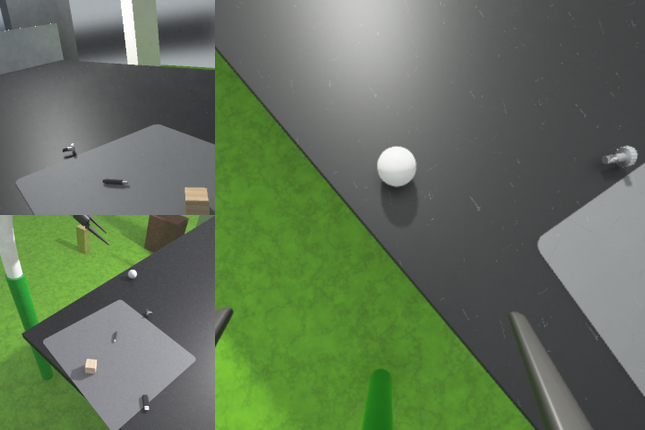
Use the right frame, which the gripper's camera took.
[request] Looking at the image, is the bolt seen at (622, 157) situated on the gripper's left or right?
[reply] Right.
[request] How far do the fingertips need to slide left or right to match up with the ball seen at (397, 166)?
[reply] Right 0.7 cm.
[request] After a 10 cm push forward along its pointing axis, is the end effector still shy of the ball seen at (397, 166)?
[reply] Yes.
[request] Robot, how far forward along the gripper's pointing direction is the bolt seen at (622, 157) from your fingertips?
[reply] 23.7 cm.
